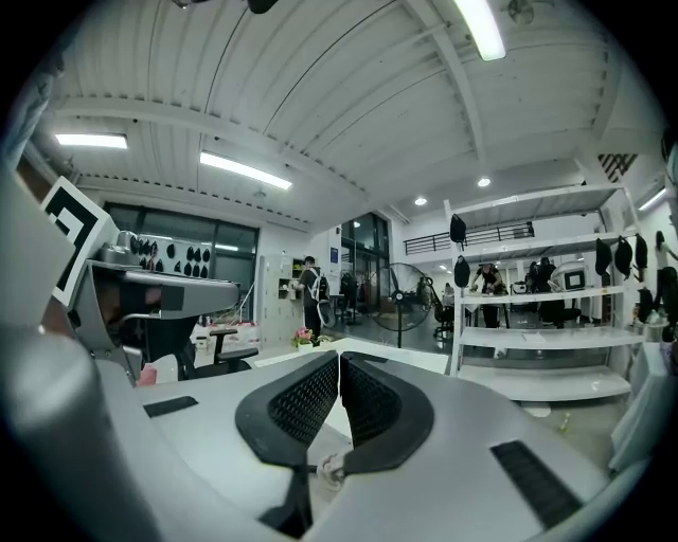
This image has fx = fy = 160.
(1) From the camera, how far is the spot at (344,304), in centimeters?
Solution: 461.1
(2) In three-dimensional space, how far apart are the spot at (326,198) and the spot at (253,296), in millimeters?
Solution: 2541
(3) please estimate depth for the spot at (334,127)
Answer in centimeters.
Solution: 140.9
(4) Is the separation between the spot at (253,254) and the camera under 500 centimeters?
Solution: yep
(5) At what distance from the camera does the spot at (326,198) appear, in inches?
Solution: 112.7
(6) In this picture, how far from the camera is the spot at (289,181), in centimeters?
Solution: 189.0
